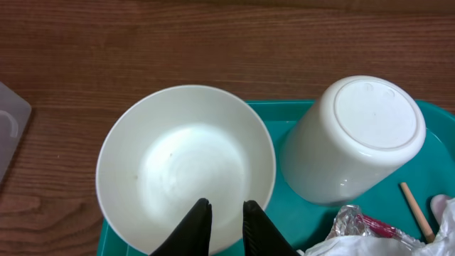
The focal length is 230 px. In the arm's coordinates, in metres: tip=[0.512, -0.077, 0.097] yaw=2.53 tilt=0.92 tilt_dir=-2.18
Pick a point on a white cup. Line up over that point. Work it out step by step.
White cup: pixel (356, 137)
Going straight down, the gripper lands at: (227, 225)
Gap right in the image ≈ 0.070 m
Gap up in the image ≈ 0.038 m
Image right, in the arm's axes = (cos(yaw), sin(yaw)) = (cos(2.53), sin(2.53)) = (-0.819, 0.574)
Image up, in the arm's axes = (-sin(yaw), cos(yaw)) = (-0.574, -0.819)
Move = gap right × image right + gap up × image up = 0.070 × (-0.819, 0.574) + 0.038 × (-0.574, -0.819) = (-0.079, 0.009) m
Goal = tip + move = (0.512, -0.077) + (-0.079, 0.009) = (0.433, -0.068) m
Distance to move = √((-0.079)² + 0.009²) = 0.080 m
Lined up already (within 0.02 m)? 0.080 ≥ 0.02, so no
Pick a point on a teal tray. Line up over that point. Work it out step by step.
Teal tray: pixel (302, 220)
Going straight down, the gripper lands at: (227, 225)
Gap right in the image ≈ 0.060 m
Gap up in the image ≈ 0.004 m
Image right, in the arm's axes = (cos(yaw), sin(yaw)) = (cos(2.53), sin(2.53)) = (-0.819, 0.574)
Image up, in the arm's axes = (-sin(yaw), cos(yaw)) = (-0.574, -0.819)
Move = gap right × image right + gap up × image up = 0.060 × (-0.819, 0.574) + 0.004 × (-0.574, -0.819) = (-0.051, 0.031) m
Goal = tip + move = (0.512, -0.077) + (-0.051, 0.031) = (0.461, -0.046) m
Distance to move = √((-0.051)² + 0.031²) = 0.060 m
Lined up already (within 0.02 m)? 0.060 ≥ 0.02, so no
